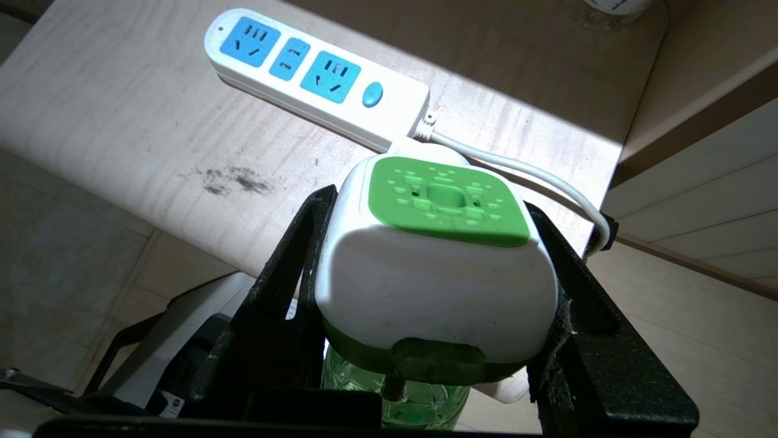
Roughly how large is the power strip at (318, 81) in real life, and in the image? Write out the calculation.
True span ≈ 16.4 cm
Edge pixels: (207, 32), (417, 125)
Span in the image = √((417 − 207)² + (125 − 32)²) = 230 px
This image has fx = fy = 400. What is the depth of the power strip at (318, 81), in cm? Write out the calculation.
Depth = focal length × true span / span in the image = 400 × 16.4 / 230 = 28.5 cm
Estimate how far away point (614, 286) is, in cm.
97.7
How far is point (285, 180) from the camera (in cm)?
28.2
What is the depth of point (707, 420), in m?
0.90
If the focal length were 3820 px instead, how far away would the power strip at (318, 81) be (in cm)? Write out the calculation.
Depth = focal length × true span / span in the image = 3820 × 16.4 / 230 = 272.4 cm
